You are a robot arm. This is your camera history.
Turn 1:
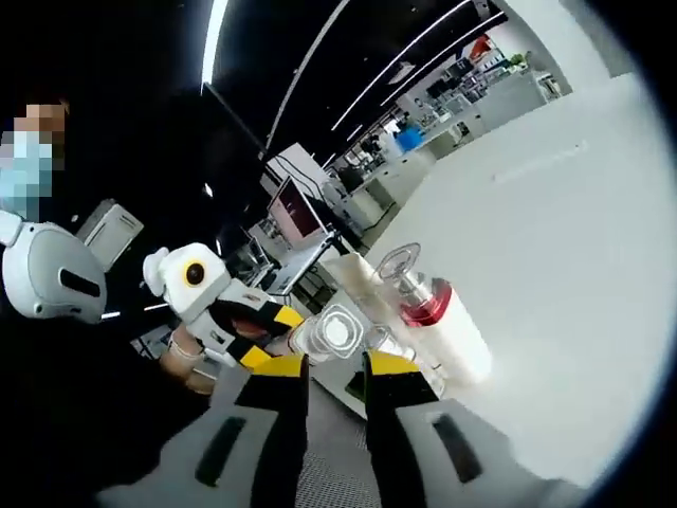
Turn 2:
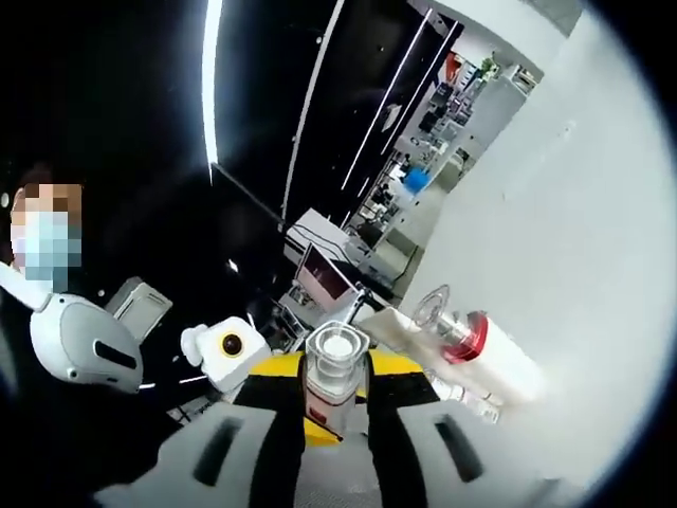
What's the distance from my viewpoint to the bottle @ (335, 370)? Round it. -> ~0.1 metres
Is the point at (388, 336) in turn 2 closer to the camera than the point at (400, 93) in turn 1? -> yep
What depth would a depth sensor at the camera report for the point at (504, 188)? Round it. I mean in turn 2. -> ~0.5 metres
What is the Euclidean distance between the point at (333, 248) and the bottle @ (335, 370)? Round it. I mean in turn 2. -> ~4.5 metres
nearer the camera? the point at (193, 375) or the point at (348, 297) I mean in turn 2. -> the point at (348, 297)
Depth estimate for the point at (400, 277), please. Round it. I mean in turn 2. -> ~3.8 metres
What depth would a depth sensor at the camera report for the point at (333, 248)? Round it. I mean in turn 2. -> ~4.6 metres
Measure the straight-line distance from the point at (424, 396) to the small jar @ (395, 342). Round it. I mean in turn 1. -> ~0.1 metres
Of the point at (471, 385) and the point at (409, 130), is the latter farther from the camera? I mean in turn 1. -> yep
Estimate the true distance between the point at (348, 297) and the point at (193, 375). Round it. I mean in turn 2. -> ~5.1 metres
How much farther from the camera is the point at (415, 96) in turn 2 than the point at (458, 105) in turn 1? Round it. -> 2.1 metres
